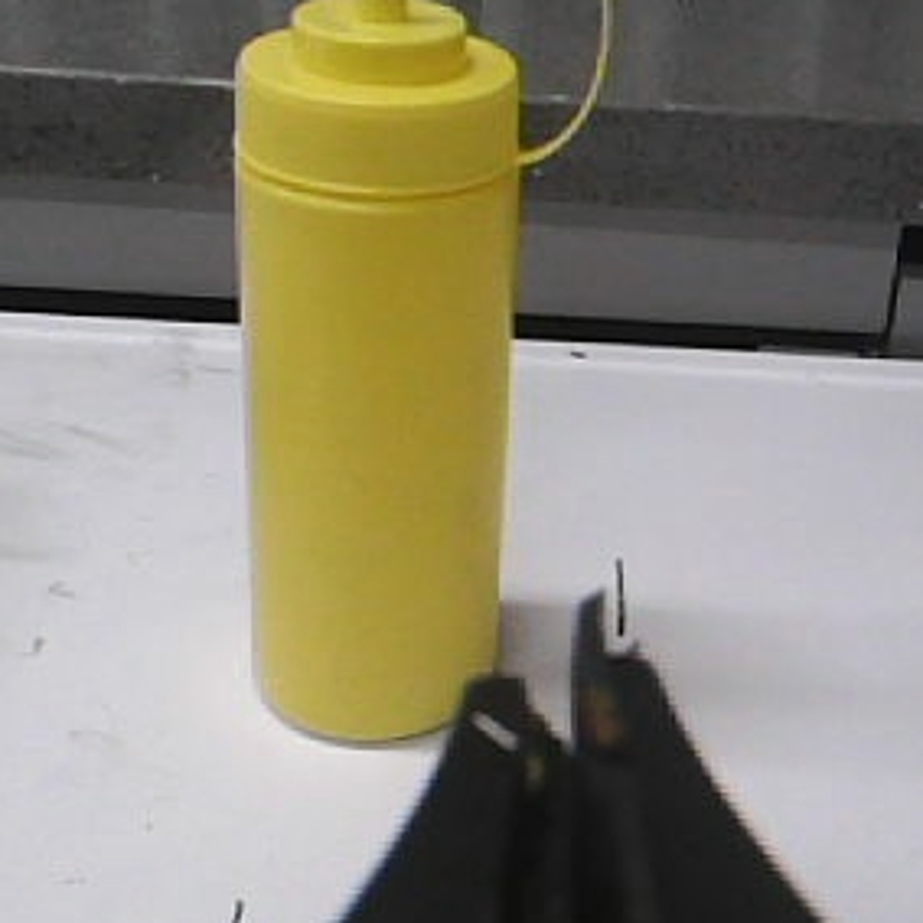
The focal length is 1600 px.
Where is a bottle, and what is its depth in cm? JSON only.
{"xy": [383, 161], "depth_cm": 32.5}
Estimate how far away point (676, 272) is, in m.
0.599
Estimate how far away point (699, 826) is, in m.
0.089
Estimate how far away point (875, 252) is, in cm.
59.2
